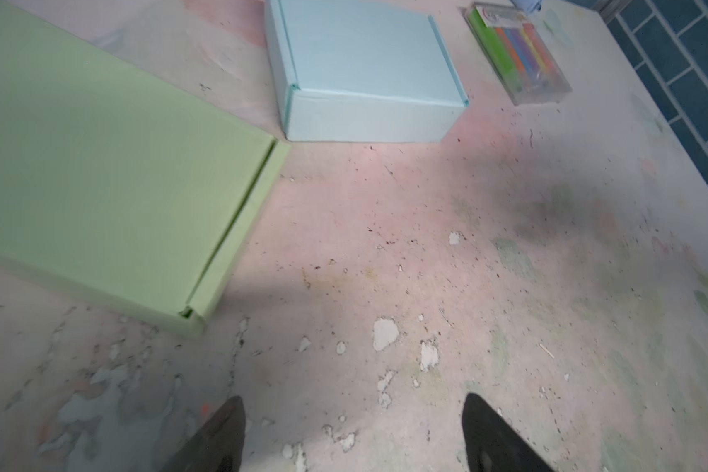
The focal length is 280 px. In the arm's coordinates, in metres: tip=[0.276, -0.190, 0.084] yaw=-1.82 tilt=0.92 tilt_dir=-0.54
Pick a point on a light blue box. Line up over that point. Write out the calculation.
Light blue box: at (366, 77)
Going straight down, the gripper lands at: (302, 394)
Error right in the picture ≈ 0.026 m
Error up in the picture ≈ 0.198 m
Picture right, in the arm's axes = (cos(yaw), sin(yaw)) = (cos(-1.82), sin(-1.82)) = (-0.247, -0.969)
Picture up, in the arm's axes = (-sin(yaw), cos(yaw)) = (0.969, -0.247)
Move = error right · picture right + error up · picture up = 0.026 · (-0.247, -0.969) + 0.198 · (0.969, -0.247) = (0.185, -0.074) m
New position = tip + move = (0.276, -0.190) + (0.185, -0.074) = (0.461, -0.264) m
Distance to move = √(0.185² + (-0.074)²) = 0.199 m
Lined up before moving (within 0.02 m)? 0.199 ≥ 0.02, so no
